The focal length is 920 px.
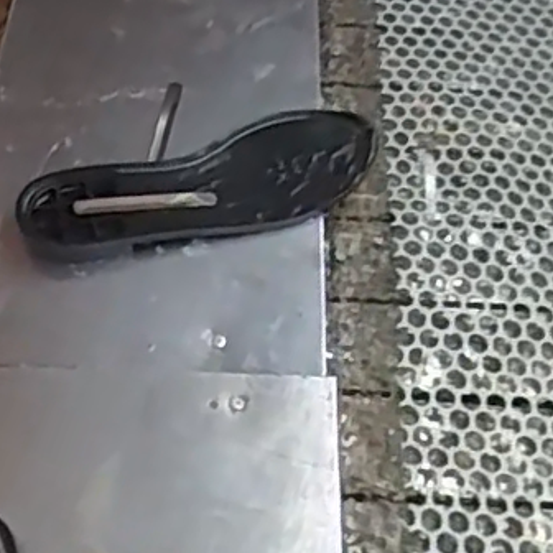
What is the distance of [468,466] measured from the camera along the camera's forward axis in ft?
1.759

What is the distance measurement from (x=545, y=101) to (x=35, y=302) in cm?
41.7

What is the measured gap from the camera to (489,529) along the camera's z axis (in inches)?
20.23

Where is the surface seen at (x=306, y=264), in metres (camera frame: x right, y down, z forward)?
(0.019, -0.008, 0.581)

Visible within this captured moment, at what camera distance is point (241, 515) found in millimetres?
486

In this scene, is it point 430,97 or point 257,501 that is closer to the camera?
point 257,501

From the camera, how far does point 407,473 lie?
53.2 centimetres

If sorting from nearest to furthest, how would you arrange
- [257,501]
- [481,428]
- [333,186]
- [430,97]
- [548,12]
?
[257,501], [481,428], [333,186], [430,97], [548,12]

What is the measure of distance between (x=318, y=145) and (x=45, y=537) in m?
0.313

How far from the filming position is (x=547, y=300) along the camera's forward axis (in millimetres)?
605

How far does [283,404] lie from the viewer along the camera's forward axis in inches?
20.78

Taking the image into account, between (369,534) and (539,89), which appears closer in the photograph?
(369,534)

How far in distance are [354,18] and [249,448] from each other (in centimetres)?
40.2

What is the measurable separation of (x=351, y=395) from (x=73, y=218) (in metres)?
0.205

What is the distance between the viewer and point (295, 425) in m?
0.521

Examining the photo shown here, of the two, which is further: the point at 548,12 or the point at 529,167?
the point at 548,12

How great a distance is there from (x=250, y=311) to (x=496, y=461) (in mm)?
169

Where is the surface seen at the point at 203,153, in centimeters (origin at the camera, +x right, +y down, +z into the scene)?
(-4.9, -8.3, 62.0)

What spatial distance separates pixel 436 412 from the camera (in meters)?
0.556

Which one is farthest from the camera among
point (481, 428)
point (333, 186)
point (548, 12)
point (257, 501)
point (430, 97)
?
point (548, 12)

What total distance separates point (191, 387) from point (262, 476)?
0.067 m

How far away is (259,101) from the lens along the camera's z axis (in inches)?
26.09

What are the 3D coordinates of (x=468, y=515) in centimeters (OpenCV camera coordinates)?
(10.7, 13.4, 51.7)
